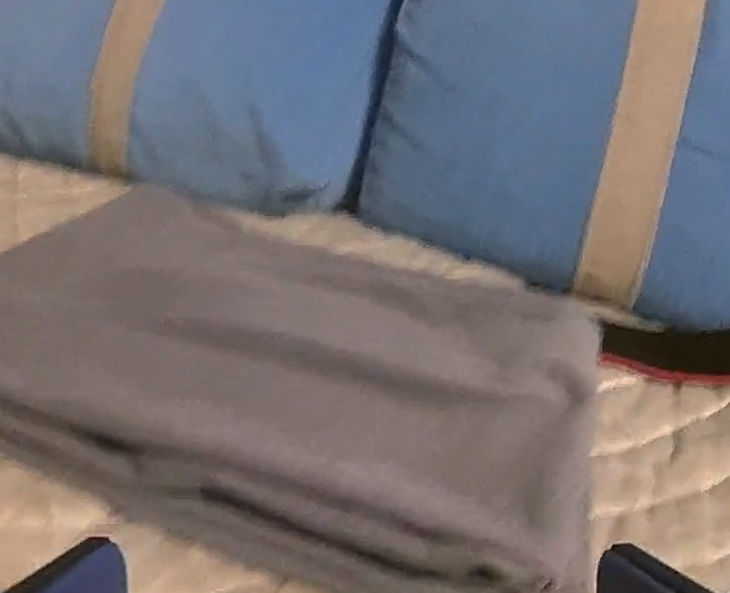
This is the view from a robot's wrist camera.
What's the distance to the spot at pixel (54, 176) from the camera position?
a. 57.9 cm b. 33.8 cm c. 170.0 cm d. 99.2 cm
a. 57.9 cm
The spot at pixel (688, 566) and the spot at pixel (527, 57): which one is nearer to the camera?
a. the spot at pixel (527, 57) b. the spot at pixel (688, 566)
b. the spot at pixel (688, 566)
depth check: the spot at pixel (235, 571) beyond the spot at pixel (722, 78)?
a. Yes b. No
b. No
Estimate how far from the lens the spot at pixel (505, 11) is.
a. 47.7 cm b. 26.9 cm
a. 47.7 cm
